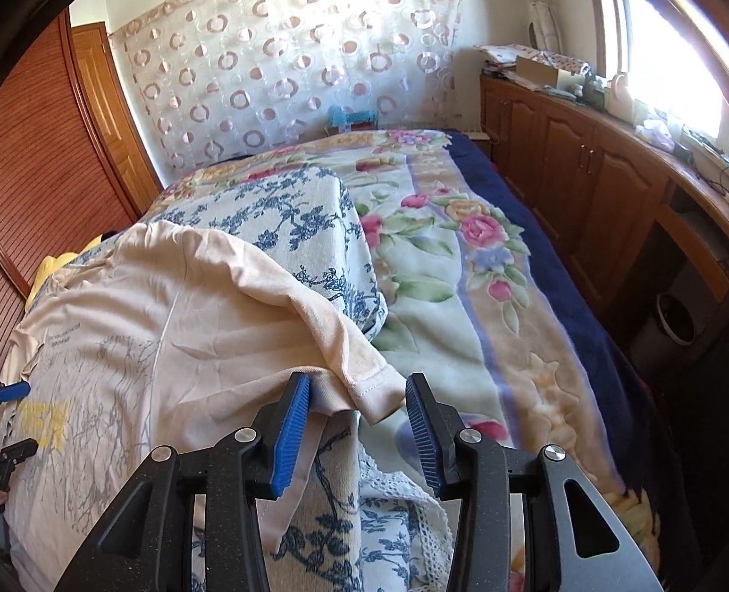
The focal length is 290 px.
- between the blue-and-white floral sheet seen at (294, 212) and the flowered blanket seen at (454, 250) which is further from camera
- The flowered blanket is the more distant one.
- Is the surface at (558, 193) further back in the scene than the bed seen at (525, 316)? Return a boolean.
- True
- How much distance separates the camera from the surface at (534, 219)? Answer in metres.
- About 0.690 metres.
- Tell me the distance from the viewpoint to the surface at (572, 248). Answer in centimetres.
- 101.7 centimetres or so.
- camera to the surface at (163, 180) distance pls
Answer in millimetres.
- Estimated at 1731 millimetres.
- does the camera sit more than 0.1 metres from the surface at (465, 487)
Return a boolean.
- False
